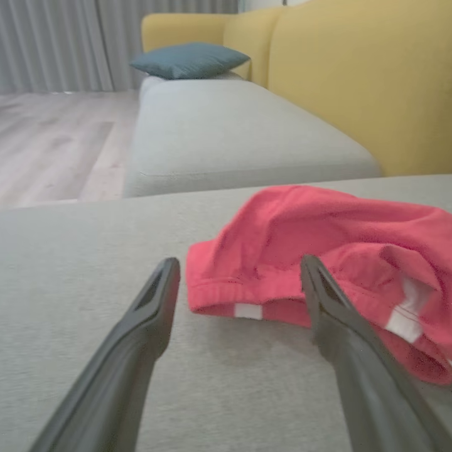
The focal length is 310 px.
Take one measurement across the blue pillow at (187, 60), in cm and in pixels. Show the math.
Actual size ≈ 65.0 cm
Edge pixels: (131, 62), (249, 58)
Size in pixels = √((249 − 131)² + (62 − 58)²) = 118 px
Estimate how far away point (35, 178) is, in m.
1.367
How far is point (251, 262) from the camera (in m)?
0.216
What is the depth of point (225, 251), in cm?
20.9
